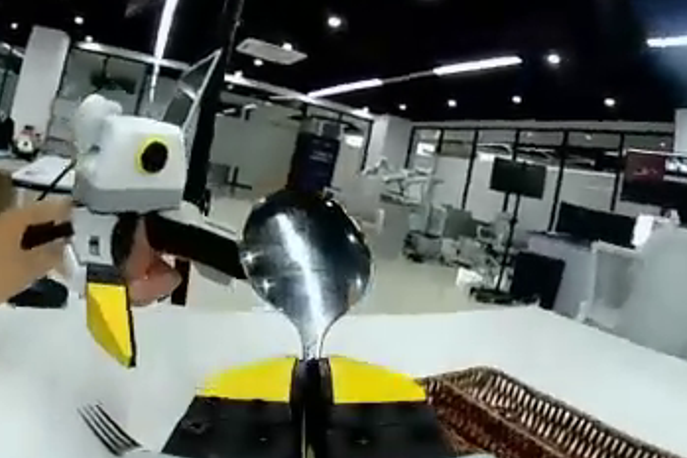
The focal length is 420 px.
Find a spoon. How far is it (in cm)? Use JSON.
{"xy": [304, 248], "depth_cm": 13.7}
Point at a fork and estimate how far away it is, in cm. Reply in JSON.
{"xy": [107, 429], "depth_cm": 25.0}
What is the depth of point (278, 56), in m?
5.314
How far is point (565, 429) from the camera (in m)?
0.290
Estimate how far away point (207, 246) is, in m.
0.292
